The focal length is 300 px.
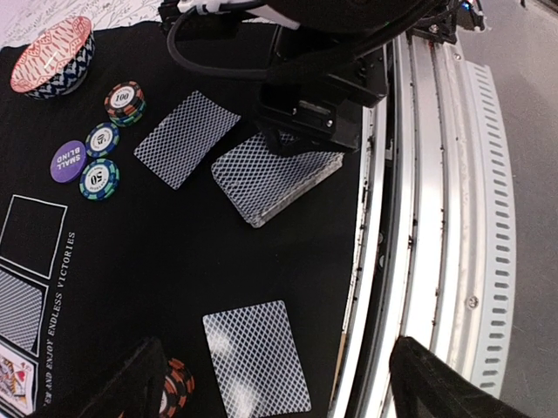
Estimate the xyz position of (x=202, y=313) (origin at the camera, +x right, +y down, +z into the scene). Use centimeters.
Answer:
(-5.4, 7.9, 20.4)

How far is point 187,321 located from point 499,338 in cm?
25.8

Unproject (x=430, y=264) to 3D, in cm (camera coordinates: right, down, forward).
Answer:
(12.3, 4.7, 21.2)

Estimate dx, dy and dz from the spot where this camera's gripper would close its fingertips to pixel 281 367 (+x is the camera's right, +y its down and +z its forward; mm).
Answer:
(3, 61, 92)

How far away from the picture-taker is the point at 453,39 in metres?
0.287

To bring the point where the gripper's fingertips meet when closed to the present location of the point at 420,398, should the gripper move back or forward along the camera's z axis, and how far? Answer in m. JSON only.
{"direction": "back", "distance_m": 0.023}

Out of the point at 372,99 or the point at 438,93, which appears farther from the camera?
the point at 438,93

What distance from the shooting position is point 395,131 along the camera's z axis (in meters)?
0.254

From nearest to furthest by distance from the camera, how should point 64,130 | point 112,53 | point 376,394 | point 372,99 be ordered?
point 372,99, point 376,394, point 64,130, point 112,53

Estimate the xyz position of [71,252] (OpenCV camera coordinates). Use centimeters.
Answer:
(-18.3, 4.2, 21.9)

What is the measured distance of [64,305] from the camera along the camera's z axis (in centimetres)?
20.4

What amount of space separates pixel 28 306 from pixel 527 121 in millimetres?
570

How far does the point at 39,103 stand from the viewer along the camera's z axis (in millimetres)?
276

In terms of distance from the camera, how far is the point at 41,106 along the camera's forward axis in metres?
0.274

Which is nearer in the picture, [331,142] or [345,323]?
[331,142]

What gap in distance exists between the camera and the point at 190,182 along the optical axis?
23.6 cm

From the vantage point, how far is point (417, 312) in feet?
0.660

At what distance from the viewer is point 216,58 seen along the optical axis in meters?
0.281

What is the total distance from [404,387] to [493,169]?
25.1cm

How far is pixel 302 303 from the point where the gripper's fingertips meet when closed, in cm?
11.4

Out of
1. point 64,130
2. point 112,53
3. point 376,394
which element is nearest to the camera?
point 376,394

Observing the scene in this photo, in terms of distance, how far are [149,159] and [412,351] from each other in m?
0.241

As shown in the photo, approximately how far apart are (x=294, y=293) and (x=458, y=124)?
8.91 inches

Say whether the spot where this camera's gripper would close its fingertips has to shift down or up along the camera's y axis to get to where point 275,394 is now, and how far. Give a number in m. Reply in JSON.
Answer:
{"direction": "down", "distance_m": 0.082}

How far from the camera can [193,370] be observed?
0.622 feet

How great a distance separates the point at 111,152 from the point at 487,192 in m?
0.356

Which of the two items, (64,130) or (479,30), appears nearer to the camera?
(64,130)
